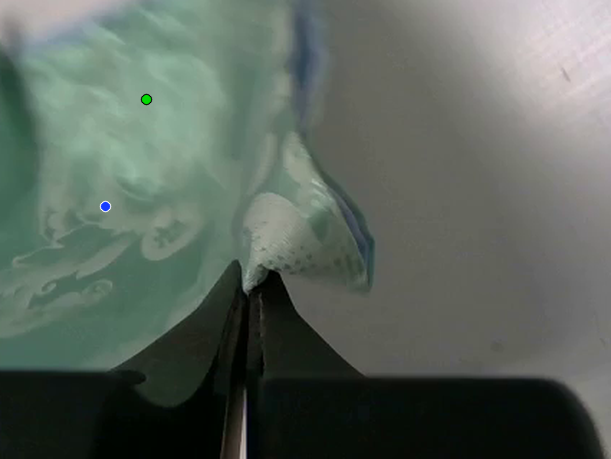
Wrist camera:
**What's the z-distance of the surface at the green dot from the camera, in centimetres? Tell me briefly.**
Roughly 37.3 cm.

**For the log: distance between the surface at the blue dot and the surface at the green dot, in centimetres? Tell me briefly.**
About 8.1 cm.

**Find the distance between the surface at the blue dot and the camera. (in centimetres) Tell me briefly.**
The camera is 39.1 cm from the surface at the blue dot.

